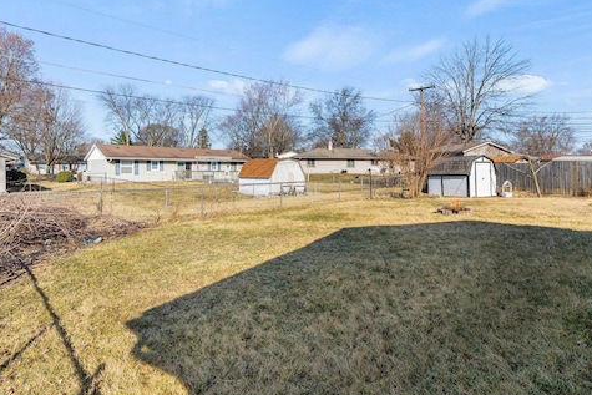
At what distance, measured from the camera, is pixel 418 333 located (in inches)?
145

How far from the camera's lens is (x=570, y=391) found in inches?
106

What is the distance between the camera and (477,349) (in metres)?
3.33

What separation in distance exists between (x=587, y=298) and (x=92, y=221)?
11.7 metres

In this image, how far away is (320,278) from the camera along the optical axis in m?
5.44

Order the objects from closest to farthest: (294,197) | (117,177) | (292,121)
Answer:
(294,197) < (117,177) < (292,121)

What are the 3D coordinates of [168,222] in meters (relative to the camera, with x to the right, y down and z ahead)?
(-4.11, 0.77, 11.12)

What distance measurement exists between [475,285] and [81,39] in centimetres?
1562

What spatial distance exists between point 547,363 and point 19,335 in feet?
17.6

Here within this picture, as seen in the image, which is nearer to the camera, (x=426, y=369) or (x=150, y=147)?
(x=426, y=369)

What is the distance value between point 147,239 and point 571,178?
19534 millimetres

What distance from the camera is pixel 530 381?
2.85m

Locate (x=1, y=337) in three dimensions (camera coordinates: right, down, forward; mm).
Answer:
(-3220, 1515, 3880)

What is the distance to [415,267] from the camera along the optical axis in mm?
5789

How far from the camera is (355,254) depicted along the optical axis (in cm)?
673

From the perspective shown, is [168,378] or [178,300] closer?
[168,378]

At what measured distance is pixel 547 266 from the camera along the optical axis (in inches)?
224

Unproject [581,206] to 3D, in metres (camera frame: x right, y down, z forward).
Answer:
(11.10, 0.31, 12.97)

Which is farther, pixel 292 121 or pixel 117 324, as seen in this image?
pixel 292 121

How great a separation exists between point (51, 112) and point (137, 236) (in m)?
34.4

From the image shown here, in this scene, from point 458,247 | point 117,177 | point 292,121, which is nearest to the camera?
point 458,247

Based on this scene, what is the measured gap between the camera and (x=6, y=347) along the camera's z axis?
366 cm

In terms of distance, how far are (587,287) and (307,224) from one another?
667 centimetres
